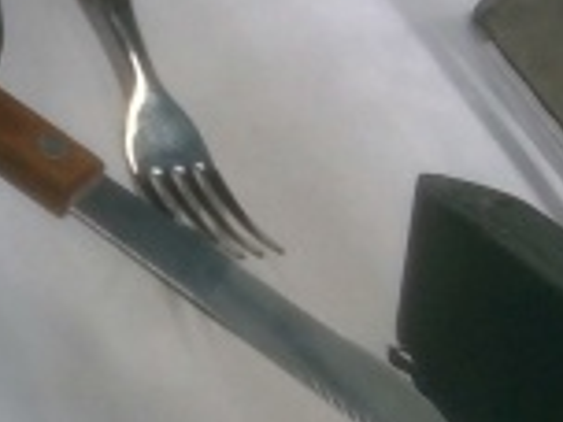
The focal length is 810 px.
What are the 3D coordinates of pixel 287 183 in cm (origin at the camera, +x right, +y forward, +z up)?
(0.0, 23.3, 0.8)

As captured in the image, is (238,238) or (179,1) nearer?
(238,238)

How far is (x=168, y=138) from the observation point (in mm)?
223

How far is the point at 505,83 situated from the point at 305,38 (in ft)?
0.232

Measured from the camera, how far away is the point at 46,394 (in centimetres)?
17.5

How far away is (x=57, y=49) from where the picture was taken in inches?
8.96

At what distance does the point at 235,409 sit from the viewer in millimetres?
191

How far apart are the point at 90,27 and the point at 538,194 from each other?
0.145 metres

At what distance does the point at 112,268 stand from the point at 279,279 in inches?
1.73

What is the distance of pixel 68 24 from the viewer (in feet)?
0.769

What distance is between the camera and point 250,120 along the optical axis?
9.47 inches

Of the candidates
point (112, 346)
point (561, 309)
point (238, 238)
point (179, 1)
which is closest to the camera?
point (561, 309)

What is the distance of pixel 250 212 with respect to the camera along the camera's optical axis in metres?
0.223

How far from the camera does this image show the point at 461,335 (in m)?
0.097

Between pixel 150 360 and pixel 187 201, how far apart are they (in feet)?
0.151

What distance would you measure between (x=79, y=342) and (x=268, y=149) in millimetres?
84

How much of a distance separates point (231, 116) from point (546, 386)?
0.542 ft

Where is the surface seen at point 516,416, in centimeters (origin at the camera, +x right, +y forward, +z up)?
(2.2, 8.9, -2.0)

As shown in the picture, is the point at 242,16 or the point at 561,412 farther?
the point at 242,16

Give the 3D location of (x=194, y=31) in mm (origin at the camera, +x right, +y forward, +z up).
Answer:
(-28, 252, 57)

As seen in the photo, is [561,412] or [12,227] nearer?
[561,412]

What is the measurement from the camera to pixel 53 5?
0.236 m

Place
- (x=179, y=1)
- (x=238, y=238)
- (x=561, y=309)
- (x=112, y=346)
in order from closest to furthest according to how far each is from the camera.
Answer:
(x=561, y=309) < (x=112, y=346) < (x=238, y=238) < (x=179, y=1)
